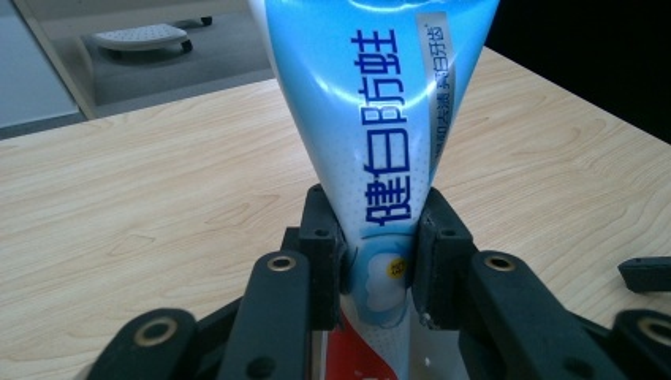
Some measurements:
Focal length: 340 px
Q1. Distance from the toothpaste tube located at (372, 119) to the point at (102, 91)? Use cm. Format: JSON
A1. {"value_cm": 184.7}

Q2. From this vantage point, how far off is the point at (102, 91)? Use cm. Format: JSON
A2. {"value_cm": 152.9}

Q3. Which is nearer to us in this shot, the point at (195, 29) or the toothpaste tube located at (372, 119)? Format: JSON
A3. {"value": "toothpaste tube located at (372, 119)"}

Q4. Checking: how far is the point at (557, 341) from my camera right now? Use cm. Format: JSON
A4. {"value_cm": 5.1}

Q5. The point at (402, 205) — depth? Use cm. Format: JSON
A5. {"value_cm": 8.3}

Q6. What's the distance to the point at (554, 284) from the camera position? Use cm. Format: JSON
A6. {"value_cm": 23.5}

